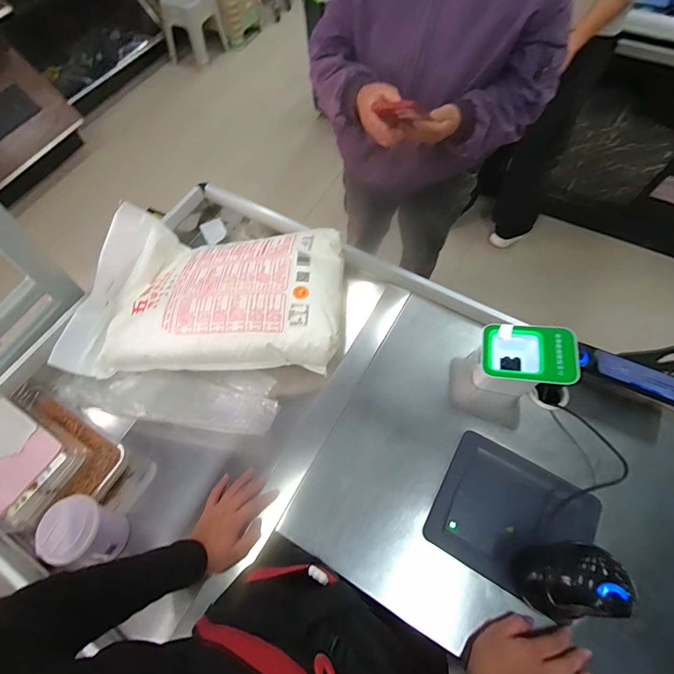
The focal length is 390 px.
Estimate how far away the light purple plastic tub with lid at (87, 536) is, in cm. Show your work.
Edges: (34, 532), (130, 532)
Physical size: about 14.8 cm
Size in the image = 130 - 34 = 96 px
Depth = focal length * physical size / size in the image = 390 * 14.8 / 96 = 60.1 cm
